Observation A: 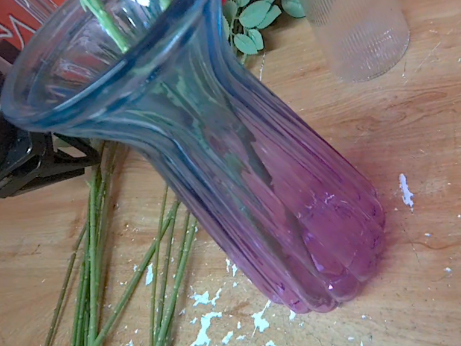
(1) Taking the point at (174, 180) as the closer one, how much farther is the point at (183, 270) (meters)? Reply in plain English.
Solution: 0.183m.
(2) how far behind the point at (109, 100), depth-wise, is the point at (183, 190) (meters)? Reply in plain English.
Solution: Estimated 0.061m.
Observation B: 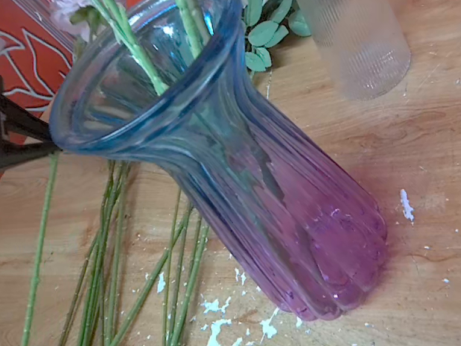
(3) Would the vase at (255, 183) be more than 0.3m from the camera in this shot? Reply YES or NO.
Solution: NO
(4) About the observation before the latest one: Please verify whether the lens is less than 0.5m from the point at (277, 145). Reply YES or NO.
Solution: YES
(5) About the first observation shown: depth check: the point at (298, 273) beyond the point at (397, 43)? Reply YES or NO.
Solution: NO
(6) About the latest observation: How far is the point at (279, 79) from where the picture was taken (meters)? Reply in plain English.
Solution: That's 0.504m.
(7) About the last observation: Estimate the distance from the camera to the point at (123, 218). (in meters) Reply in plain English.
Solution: Its depth is about 0.535m.
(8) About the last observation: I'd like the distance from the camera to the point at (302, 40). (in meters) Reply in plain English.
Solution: Looks like 0.519m.
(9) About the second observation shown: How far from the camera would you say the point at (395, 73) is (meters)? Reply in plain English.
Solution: The camera is 0.375m from the point at (395, 73).
